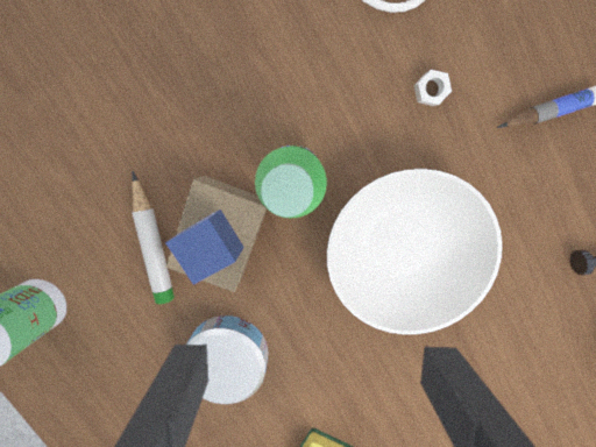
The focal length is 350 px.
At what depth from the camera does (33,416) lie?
0.410 meters

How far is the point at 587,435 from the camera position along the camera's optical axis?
396 mm

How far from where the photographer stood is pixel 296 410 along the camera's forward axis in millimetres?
399

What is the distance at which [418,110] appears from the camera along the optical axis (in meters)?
0.324

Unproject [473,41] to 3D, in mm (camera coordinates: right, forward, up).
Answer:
(153, 310, 159)

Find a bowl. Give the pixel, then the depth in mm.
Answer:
(414, 252), 350 mm

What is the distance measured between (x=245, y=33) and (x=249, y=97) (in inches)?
2.11

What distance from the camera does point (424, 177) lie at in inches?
11.98

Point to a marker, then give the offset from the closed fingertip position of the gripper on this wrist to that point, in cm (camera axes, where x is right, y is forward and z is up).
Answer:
(150, 245), offset (-14.8, 21.0, 3.1)

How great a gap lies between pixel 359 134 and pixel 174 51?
183 mm

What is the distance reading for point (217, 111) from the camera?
329 millimetres

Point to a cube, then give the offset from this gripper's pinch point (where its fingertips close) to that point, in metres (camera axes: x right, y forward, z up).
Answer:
[206,247], offset (-0.078, 0.148, 0.033)

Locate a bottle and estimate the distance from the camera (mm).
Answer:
[290, 182], 202 mm

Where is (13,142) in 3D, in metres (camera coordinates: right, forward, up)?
(-0.273, 0.340, 0.078)

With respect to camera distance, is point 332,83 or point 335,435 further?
point 335,435

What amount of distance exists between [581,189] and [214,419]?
1.476ft

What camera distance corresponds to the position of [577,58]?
311mm

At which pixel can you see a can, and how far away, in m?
(232,357), 0.346 m

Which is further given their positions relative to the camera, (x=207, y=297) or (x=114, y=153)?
(x=207, y=297)

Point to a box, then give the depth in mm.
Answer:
(236, 213), 312 mm

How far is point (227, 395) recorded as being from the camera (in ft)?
1.168

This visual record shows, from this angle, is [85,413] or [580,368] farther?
[85,413]

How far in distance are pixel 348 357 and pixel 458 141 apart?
24.6 cm
